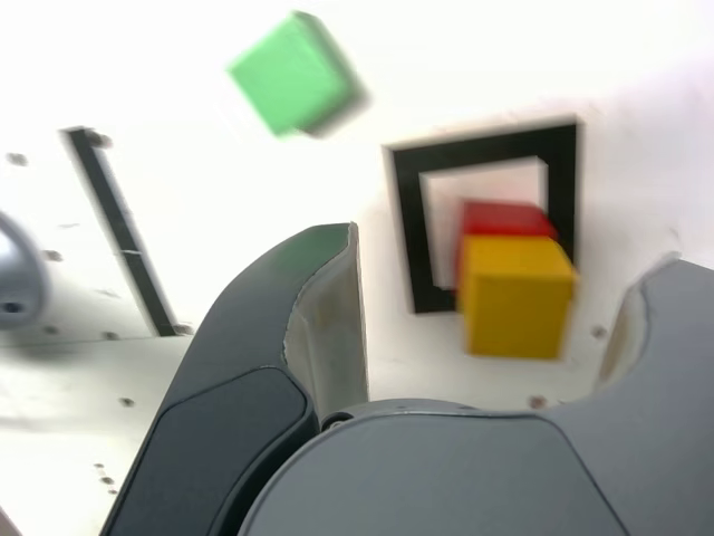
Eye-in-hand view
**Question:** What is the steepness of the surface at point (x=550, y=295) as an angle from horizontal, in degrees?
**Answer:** ~3°.

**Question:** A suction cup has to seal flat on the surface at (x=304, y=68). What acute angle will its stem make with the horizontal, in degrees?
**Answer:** ~89°.

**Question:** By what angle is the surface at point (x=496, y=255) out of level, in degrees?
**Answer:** ~86°.

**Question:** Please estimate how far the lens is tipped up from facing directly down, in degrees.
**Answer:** ~28°.

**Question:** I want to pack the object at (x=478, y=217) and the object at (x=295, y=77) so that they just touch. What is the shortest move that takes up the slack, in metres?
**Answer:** ~0.08 metres.

